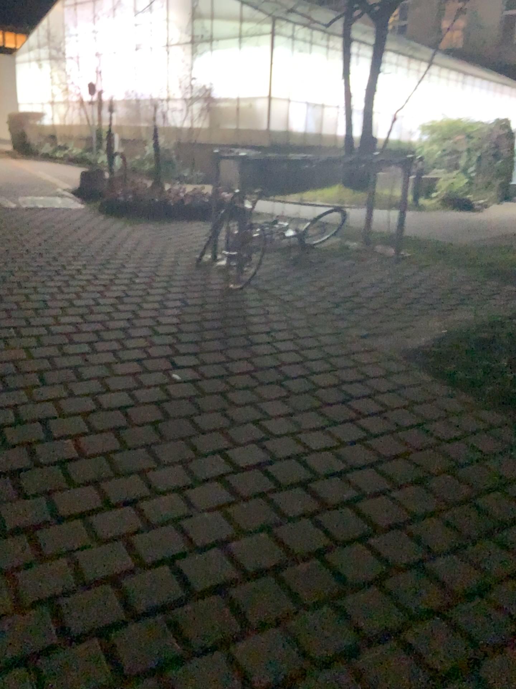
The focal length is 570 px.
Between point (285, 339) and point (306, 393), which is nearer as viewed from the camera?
point (306, 393)

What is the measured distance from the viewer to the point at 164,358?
12.4ft

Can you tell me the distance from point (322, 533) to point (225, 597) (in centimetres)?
50

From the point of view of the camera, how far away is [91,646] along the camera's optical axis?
1.65 m

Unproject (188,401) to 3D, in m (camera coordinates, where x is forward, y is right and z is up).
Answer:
(3.23, -0.39, -0.36)

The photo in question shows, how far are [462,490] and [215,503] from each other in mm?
1101

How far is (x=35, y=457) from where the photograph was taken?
8.39ft

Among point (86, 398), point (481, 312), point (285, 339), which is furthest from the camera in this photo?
point (481, 312)

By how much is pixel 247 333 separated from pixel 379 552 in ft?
7.93

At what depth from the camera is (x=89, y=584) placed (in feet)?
6.15

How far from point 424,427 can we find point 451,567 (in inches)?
42.4

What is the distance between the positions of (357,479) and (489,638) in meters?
0.89

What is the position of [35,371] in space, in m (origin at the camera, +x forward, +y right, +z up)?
(3.38, -1.30, -0.20)

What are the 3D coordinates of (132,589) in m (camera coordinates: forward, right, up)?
(1.86, -0.41, -0.82)

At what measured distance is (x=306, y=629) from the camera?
1.76 meters

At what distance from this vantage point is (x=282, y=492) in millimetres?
2451

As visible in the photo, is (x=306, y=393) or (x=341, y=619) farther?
(x=306, y=393)

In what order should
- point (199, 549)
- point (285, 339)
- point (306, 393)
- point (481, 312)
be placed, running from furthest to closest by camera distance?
point (481, 312) > point (285, 339) > point (306, 393) > point (199, 549)

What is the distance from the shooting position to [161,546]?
2.07 metres

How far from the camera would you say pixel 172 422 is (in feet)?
9.82

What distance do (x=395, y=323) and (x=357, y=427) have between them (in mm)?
1813

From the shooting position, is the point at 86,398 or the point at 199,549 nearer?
the point at 199,549

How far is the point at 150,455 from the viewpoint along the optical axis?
2680 millimetres
